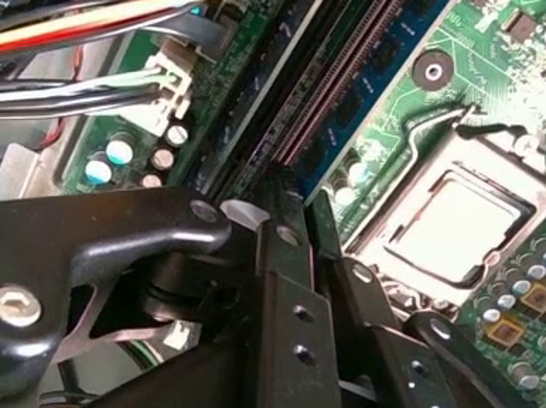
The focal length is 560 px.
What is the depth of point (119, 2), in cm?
10.9
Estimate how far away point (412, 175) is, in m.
0.18
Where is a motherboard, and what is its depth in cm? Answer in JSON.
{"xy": [453, 68], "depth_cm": 16.1}
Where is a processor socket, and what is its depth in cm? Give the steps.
Location: (471, 202)
Edges: (399, 282), (515, 154)
Span in pixels = sqrt((515 - 399)^2 + (282 - 154)^2) = 173 px
True span: about 5.6 cm
Distance = focal length * true span / span in pixels = 560 * 5.6 / 173 = 18.1 cm
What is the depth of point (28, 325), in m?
0.07
